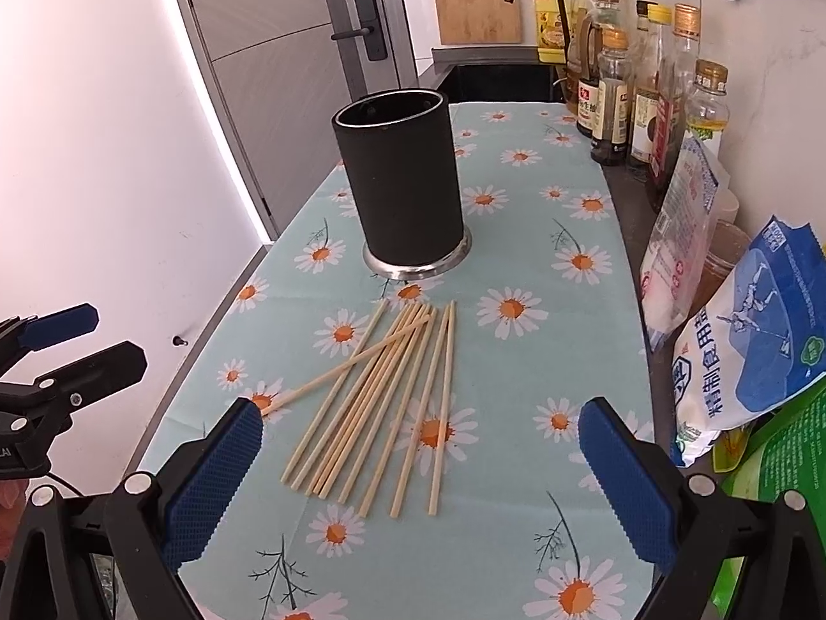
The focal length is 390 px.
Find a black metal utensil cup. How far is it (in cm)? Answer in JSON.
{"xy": [394, 137], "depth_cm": 30.1}
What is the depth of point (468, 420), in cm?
27.9
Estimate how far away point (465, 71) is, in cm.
105.0
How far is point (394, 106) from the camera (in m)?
0.369
